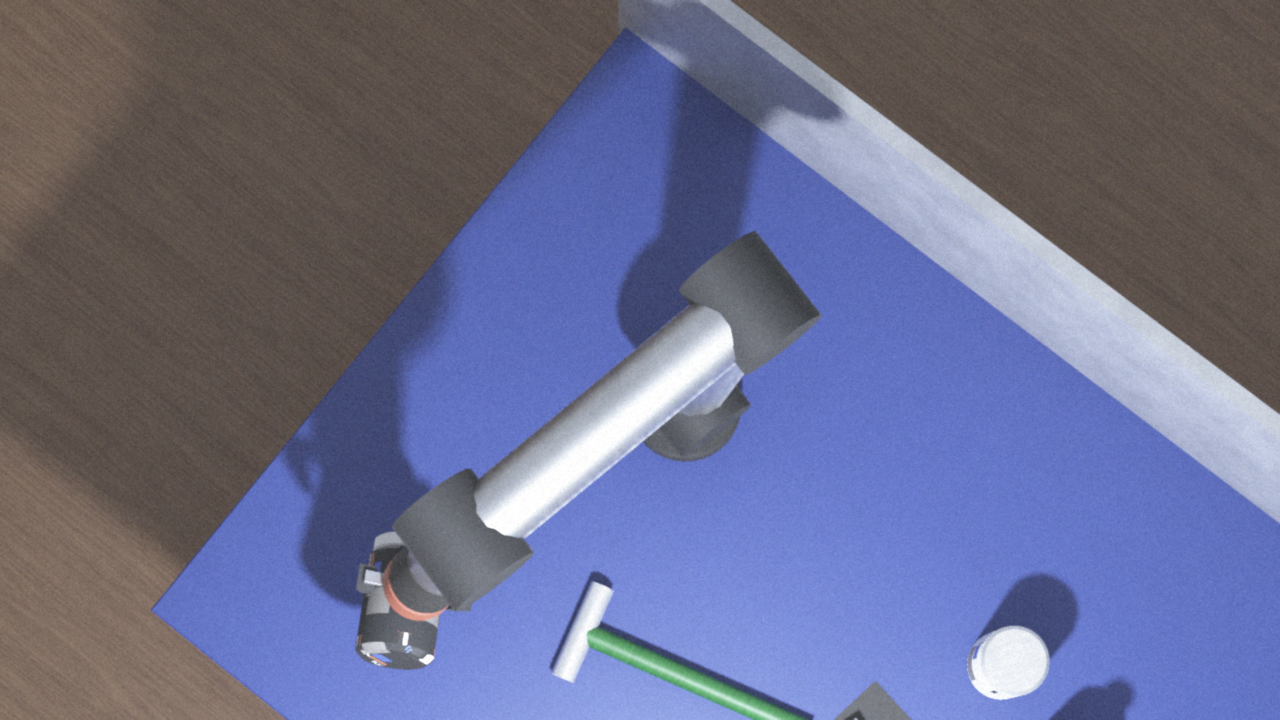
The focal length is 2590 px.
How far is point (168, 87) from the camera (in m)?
3.701
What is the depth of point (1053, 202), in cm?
368.9
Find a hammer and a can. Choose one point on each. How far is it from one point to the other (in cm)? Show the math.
Hammer: pixel (651, 662), depth: about 283.6 cm
Can: pixel (1008, 662), depth: about 275.6 cm
Offset across the image: about 38.0 cm
Depth offset = 283.6 - 275.6 = 8.0 cm
Distance = sqrt(offset across the image^2 + depth offset^2) = sqrt(38.0^2 + 8.0^2) = 38.8 cm
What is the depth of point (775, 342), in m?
2.454
